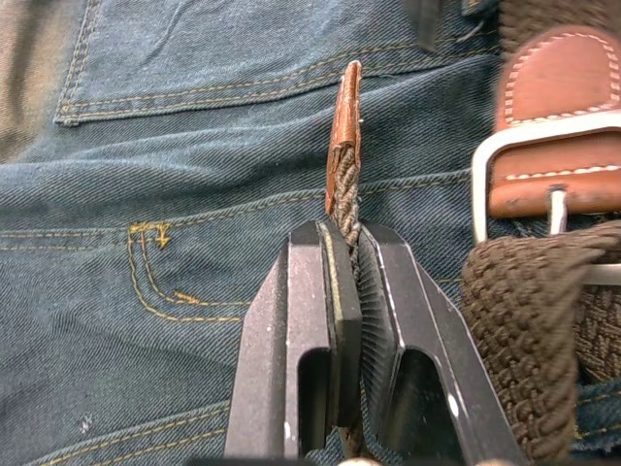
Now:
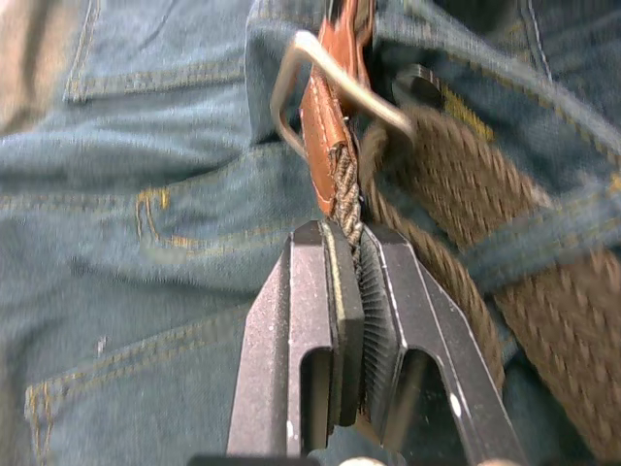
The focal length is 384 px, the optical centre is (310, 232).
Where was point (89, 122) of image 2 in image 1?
[82, 151]
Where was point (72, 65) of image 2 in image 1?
[64, 83]
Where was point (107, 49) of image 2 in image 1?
[103, 65]
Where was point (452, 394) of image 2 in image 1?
on the gripper
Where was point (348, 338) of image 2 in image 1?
on the gripper
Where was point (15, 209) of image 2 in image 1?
out of view
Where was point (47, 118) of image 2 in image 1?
[35, 145]
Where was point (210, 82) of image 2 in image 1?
[220, 105]
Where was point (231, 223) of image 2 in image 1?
[246, 281]
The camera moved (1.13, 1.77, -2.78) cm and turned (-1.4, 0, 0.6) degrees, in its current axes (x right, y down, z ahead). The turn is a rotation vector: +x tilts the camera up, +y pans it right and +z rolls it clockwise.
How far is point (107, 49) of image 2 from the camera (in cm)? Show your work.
Match in image 1: (103, 65)
Lens distortion: small
Without the rotation = (103, 65) rotated by (1.4, 0, -0.6) degrees = (99, 56)
Parallax in x = 99 − 107 = -8 px, too small to triangulate
Depth by eye ≈ 23.0 cm
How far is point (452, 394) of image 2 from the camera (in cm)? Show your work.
Match in image 1: it moves with the camera, so can't triangulate
Depth by eye ≈ 5.5 cm
